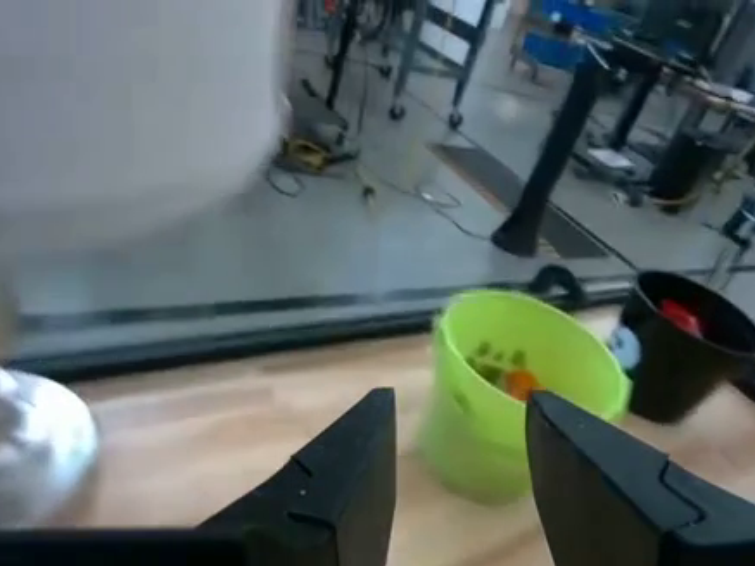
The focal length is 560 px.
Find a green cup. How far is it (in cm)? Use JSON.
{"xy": [501, 330], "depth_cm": 49.3}
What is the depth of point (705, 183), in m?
4.522
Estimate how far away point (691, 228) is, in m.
4.230
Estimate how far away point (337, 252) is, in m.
2.408
